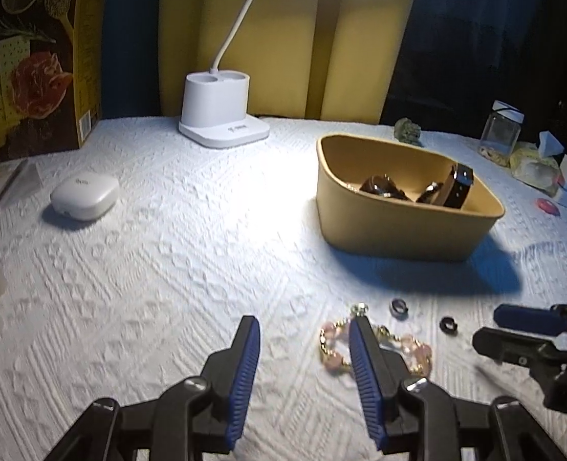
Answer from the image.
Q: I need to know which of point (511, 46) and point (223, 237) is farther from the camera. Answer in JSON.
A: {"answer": "point (511, 46)"}
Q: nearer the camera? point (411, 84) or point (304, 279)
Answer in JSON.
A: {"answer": "point (304, 279)"}
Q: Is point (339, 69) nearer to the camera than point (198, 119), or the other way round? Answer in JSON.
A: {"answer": "point (198, 119)"}
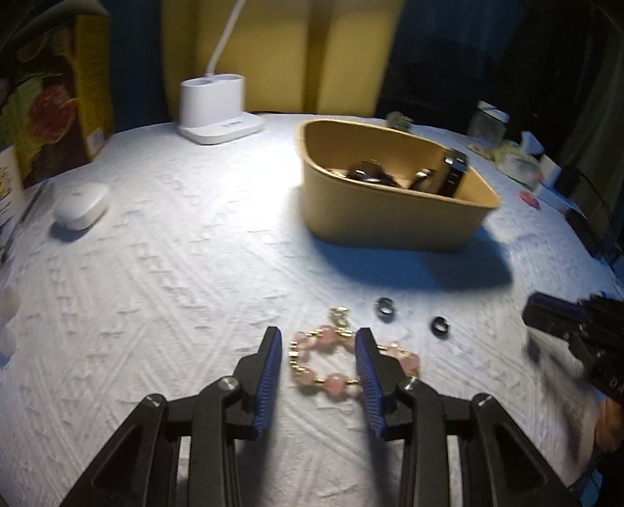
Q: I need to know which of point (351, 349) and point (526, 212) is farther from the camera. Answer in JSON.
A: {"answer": "point (526, 212)"}
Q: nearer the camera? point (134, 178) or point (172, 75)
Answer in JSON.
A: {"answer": "point (134, 178)"}
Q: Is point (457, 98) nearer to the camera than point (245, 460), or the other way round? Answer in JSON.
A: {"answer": "point (245, 460)"}
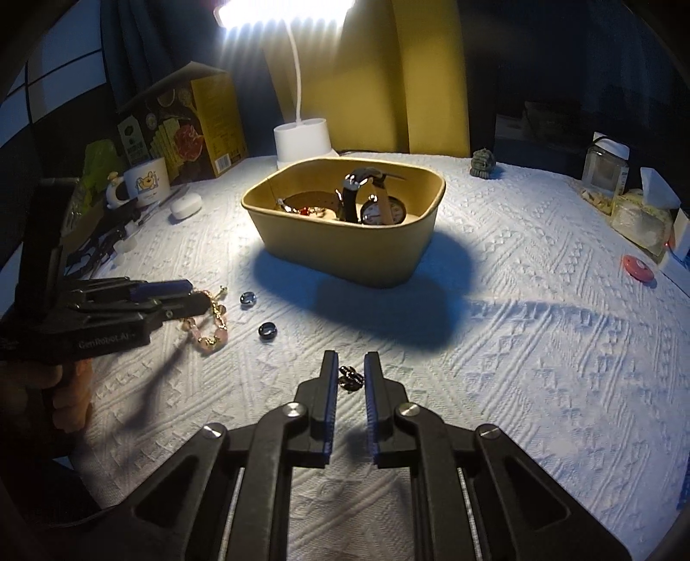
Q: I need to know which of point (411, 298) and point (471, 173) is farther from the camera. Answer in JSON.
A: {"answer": "point (471, 173)"}
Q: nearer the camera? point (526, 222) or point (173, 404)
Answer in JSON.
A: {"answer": "point (173, 404)"}
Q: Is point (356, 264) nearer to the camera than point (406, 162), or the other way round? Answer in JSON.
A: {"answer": "point (356, 264)"}
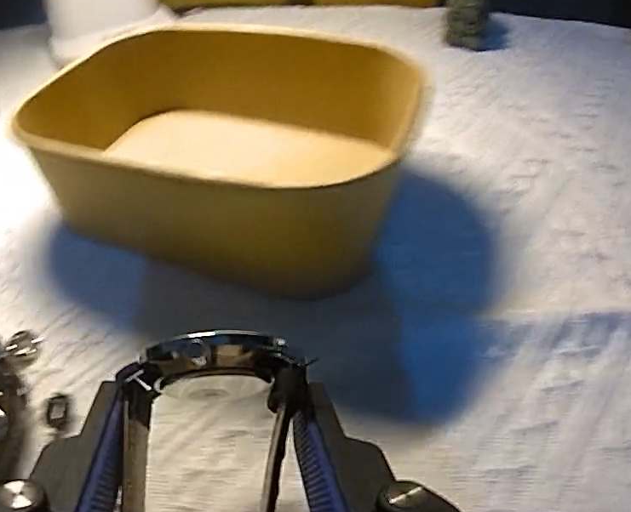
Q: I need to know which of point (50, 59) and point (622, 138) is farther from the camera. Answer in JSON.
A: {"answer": "point (50, 59)"}
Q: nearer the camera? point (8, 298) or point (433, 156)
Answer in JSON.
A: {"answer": "point (8, 298)"}
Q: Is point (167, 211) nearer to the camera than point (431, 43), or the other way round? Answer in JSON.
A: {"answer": "point (167, 211)"}
